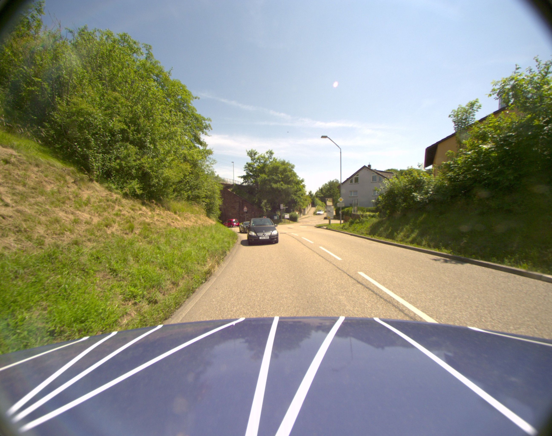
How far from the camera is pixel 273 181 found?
34.8m

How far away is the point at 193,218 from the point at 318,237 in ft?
27.6

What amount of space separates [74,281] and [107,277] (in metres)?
0.41

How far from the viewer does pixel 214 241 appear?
8.89 metres

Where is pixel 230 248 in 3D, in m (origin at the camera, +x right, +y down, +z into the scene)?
(-2.39, 1.45, 9.99)

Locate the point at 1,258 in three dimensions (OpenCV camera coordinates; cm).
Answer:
(-370, 51, 260)

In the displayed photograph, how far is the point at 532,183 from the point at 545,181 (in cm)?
44

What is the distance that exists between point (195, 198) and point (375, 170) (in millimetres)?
38736

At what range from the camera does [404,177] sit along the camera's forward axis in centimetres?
1200

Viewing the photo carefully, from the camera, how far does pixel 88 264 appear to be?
10.9ft

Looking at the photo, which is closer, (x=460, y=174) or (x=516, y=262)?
(x=516, y=262)

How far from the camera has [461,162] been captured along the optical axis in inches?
340

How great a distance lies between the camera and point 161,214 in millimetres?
8167

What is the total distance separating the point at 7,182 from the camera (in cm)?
404

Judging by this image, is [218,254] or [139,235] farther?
[218,254]

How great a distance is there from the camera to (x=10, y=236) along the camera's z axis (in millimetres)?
2913

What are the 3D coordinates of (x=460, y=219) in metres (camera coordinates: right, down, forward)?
(7.89, -0.03, 8.35)

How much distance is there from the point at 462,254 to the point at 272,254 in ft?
23.5

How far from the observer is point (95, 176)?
598cm

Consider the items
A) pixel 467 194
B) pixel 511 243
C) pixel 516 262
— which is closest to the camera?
pixel 516 262

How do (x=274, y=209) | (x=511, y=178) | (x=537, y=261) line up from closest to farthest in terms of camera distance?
(x=537, y=261) → (x=511, y=178) → (x=274, y=209)

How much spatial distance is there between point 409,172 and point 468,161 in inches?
135
